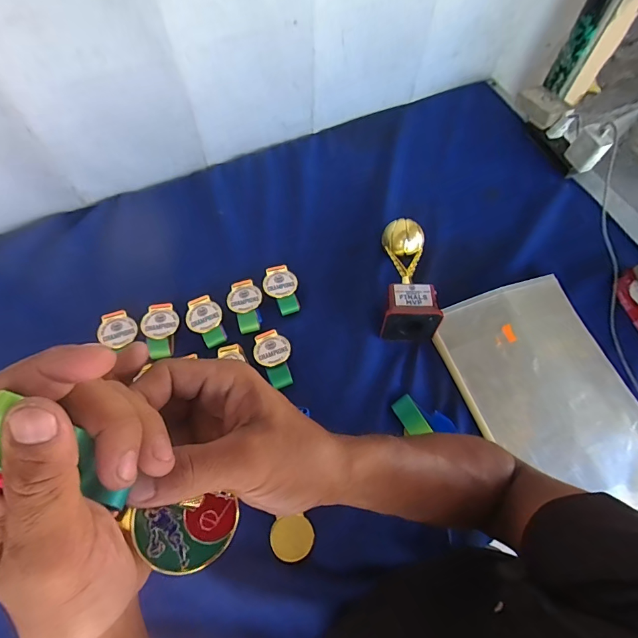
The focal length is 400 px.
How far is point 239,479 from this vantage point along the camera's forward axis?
0.624 feet

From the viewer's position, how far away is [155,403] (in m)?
0.209

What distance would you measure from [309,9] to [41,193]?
18.28 inches

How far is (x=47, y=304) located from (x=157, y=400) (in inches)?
17.21

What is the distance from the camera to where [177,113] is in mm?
593

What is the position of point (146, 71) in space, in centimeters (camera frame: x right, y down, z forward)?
(-22.6, -32.4, 53.5)

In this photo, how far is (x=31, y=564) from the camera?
0.448 ft

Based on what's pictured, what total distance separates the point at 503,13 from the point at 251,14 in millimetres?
450

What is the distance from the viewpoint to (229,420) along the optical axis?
0.708ft

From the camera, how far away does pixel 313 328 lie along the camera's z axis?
0.558 m

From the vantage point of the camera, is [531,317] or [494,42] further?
[494,42]

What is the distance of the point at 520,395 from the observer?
0.503m

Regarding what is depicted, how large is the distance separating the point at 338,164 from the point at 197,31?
0.279m

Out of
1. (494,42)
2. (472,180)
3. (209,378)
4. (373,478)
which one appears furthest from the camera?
(494,42)

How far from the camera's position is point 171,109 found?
0.587 meters

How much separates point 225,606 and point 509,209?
0.652 meters

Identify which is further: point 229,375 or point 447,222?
point 447,222

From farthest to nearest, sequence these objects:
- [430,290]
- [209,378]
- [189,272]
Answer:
1. [189,272]
2. [430,290]
3. [209,378]

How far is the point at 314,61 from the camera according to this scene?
0.619 metres

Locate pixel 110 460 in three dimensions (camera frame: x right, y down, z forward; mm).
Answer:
(-83, 56, 159)

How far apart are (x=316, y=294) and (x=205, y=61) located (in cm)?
35.1

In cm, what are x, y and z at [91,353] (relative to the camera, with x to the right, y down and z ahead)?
(-8.9, 1.3, 15.7)

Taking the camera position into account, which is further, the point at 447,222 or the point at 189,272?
the point at 447,222
